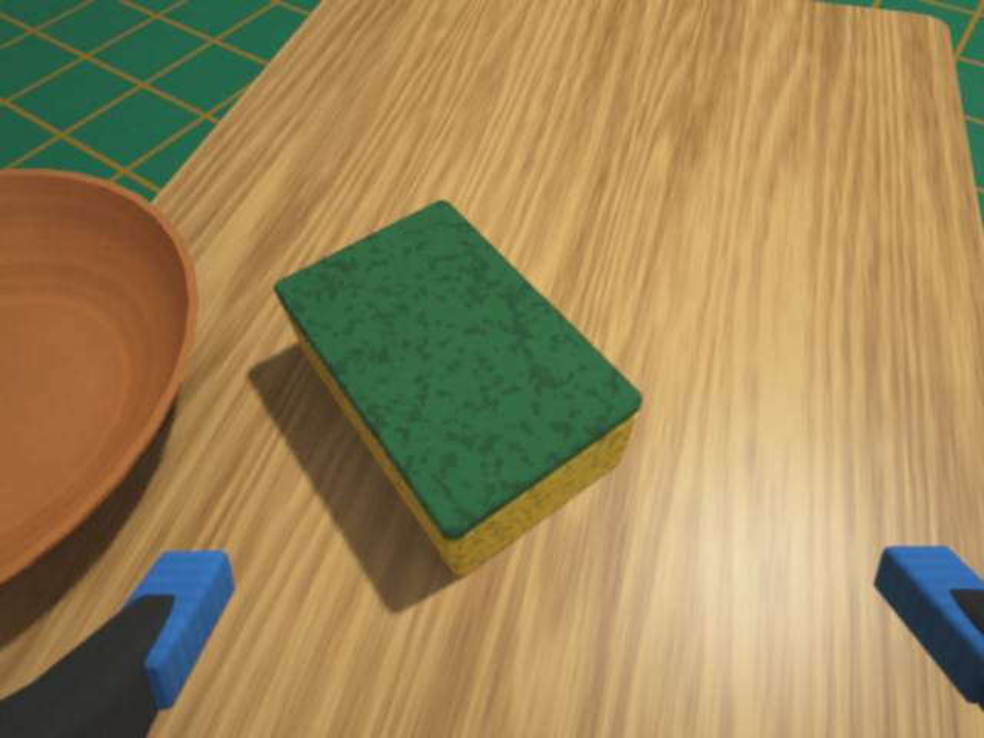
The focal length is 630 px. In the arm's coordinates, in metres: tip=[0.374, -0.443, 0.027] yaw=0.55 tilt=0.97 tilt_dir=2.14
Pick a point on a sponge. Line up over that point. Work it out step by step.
Sponge: pixel (460, 378)
Going straight down, the gripper lands at: (536, 653)
Gap right in the picture ≈ -0.020 m
Gap up in the picture ≈ 0.064 m
Picture right, in the arm's axes = (cos(yaw), sin(yaw)) = (cos(0.55), sin(0.55)) = (0.853, 0.523)
Picture up, in the arm's axes = (-sin(yaw), cos(yaw)) = (-0.523, 0.853)
Move = gap right × picture right + gap up × picture up = -0.020 × (0.853, 0.523) + 0.064 × (-0.523, 0.853) = (-0.051, 0.044) m
Target = tip + move = (0.374, -0.443) + (-0.051, 0.044) = (0.323, -0.399) m
Length of the move = √((-0.051)² + 0.044²) = 0.067 m
Already lined up (within 0.02 m)? 0.067 ≥ 0.02, so no
